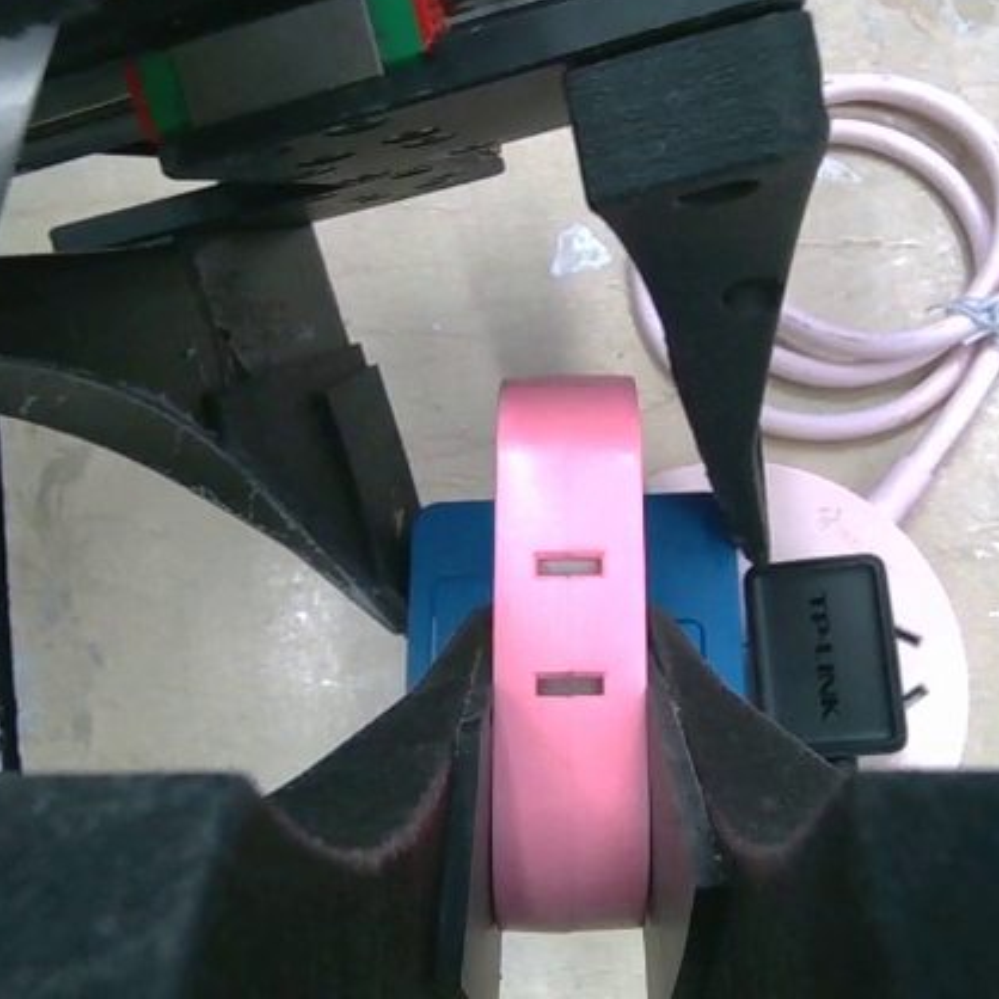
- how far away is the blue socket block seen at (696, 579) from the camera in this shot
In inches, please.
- 6.8 in
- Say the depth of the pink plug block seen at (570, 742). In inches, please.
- 4.2 in
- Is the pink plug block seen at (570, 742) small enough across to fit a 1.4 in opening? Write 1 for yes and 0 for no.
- 1
